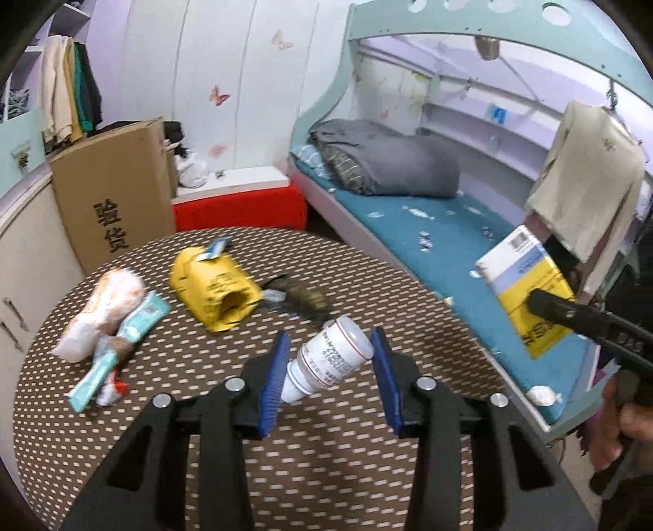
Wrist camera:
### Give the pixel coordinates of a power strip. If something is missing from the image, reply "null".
null

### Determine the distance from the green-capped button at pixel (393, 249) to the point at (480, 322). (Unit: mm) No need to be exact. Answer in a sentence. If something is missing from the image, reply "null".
null

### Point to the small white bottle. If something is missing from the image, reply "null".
(331, 360)

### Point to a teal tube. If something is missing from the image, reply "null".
(123, 343)

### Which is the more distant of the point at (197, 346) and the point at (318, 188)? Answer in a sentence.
Between the point at (197, 346) and the point at (318, 188), the one lying at greater depth is the point at (318, 188).

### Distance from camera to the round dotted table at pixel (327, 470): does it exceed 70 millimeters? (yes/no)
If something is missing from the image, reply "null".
Yes

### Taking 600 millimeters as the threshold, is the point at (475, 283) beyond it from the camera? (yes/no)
Yes

